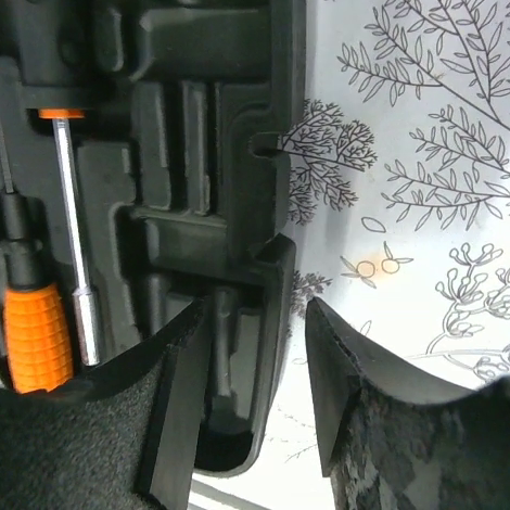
<question>Do we move right or left to line up with the screwdriver at [37, 339]? Answer in JSON.</question>
<answer>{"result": "left"}</answer>
<question>How far away does the screwdriver at [37, 339] sit from the point where this was shot, in centimetres? Roughly is fine. Answer in JSON.</question>
<answer>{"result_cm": 19}</answer>
